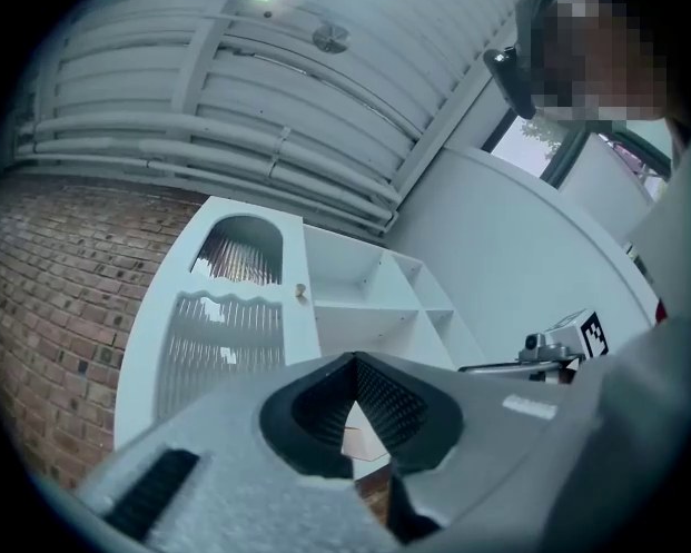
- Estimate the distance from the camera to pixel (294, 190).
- The camera is separated from pixel (294, 190) by 103.0 cm.
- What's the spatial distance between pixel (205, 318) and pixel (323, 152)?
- The Euclidean distance from pixel (205, 318) to pixel (323, 152) measures 145.2 cm.
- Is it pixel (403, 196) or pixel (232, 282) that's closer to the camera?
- The nearer to the camera, of pixel (403, 196) and pixel (232, 282), is pixel (232, 282).
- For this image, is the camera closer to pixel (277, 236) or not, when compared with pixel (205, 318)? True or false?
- False.
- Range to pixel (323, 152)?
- The scene depth at pixel (323, 152) is 118.3 cm.
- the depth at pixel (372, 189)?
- The depth of pixel (372, 189) is 112.0 cm.
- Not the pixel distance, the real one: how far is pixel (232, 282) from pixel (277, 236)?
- Straight-line distance, pixel (232, 282) to pixel (277, 236): 18.8 cm.
